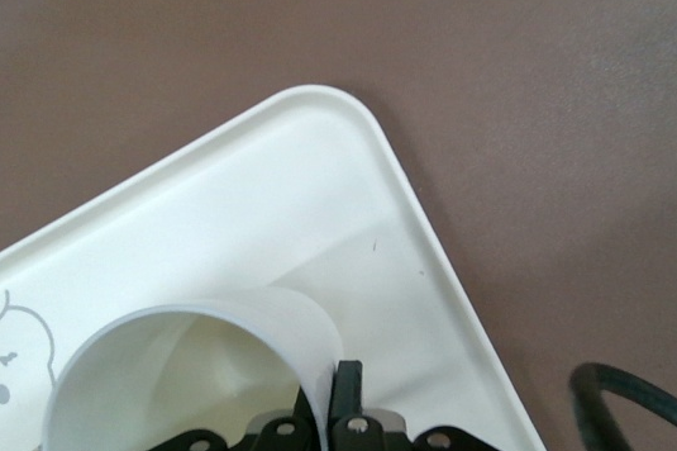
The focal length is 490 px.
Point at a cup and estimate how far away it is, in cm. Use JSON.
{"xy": [168, 370], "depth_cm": 18.5}
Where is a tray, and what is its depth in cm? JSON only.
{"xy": [292, 196], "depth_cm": 21.4}
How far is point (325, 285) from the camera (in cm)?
21.2
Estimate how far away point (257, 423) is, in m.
0.124
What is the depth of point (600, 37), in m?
0.201
